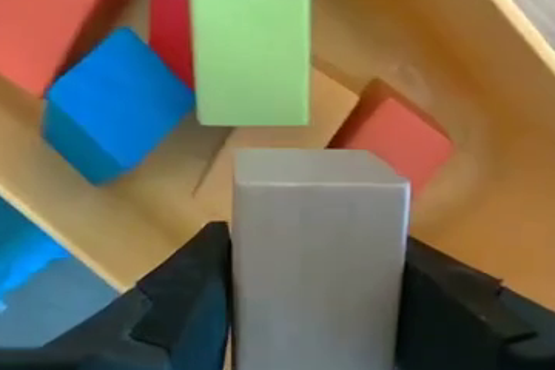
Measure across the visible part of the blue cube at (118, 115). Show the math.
Real span: about 3.0 cm
Opposite edges: (74, 67), (151, 150)
Apparent span = sqrt((151 - 74)^2 + (150 - 67)^2) = 113 px
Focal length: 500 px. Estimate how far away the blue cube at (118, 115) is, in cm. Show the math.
Depth = focal length * real span / apparent span = 500 * 3.0 / 113 = 13.3 cm
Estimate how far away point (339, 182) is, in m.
0.078
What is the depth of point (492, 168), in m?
0.175
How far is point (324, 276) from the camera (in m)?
0.081
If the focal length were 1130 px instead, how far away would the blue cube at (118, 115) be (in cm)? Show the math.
Depth = focal length * real span / apparent span = 1130 * 3.0 / 113 = 30.0 cm
